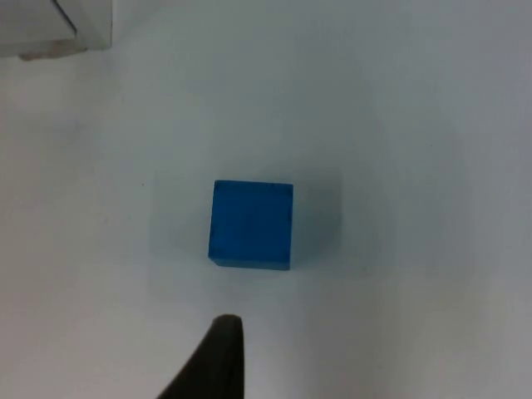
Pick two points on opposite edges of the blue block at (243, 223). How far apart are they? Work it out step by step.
Real size: about 5.0 cm
Endpoints: (211, 221), (292, 227)
Size in pixels = sqrt((292 - 211)^2 + (227 - 221)^2) = 81 px
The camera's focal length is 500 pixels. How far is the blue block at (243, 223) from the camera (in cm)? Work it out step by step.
Depth = focal length * real size / size in pixels = 500 * 5.0 / 81 = 30.9 cm
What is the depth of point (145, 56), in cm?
39.9
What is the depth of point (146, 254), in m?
0.361
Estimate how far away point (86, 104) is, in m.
0.392
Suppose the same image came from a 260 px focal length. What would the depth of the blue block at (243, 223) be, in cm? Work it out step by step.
Depth = focal length * real size / size in pixels = 260 * 5.0 / 81 = 16.0 cm
